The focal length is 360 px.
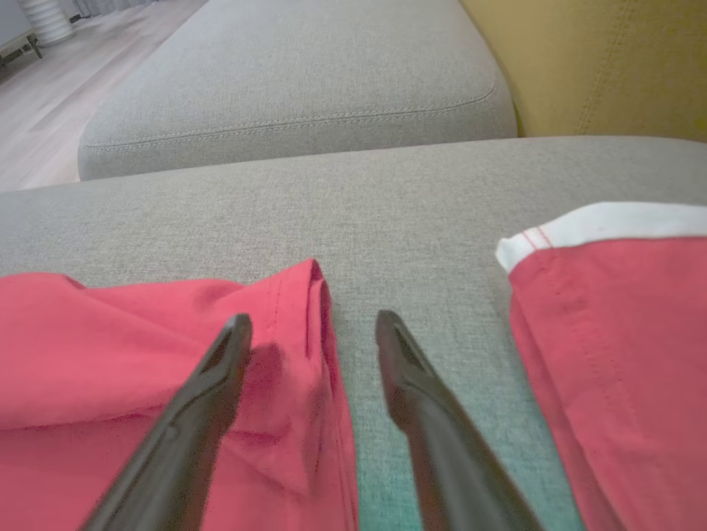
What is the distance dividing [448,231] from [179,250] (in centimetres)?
14.3

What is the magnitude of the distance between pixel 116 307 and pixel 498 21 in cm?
57.2

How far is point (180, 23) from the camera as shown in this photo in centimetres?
222.9

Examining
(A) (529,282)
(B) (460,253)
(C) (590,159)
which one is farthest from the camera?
(C) (590,159)

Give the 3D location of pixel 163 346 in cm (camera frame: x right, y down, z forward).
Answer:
(-6.8, 2.9, 12.1)

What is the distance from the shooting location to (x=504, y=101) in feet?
1.360

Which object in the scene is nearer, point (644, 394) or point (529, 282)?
point (644, 394)

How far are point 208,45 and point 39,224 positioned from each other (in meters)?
0.397

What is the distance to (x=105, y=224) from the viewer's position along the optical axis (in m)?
0.218

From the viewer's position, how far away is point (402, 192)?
22.5 cm

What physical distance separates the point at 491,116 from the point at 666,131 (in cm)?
14.7

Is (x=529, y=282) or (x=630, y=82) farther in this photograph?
(x=630, y=82)

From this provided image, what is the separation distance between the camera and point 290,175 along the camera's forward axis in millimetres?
255

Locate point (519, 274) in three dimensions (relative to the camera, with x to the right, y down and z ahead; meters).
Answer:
(0.055, 0.003, 0.129)

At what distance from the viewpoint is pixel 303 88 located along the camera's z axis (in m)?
0.408

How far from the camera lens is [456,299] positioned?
0.523ft

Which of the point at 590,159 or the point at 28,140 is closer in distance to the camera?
the point at 590,159

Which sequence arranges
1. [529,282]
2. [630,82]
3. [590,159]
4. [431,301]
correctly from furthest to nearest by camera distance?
[630,82]
[590,159]
[431,301]
[529,282]

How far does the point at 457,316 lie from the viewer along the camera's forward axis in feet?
0.503

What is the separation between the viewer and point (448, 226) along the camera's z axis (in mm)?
196

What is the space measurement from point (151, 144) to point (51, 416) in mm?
380

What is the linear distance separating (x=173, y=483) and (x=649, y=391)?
0.395ft

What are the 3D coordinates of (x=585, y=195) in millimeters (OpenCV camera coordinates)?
(126, -38, 215)
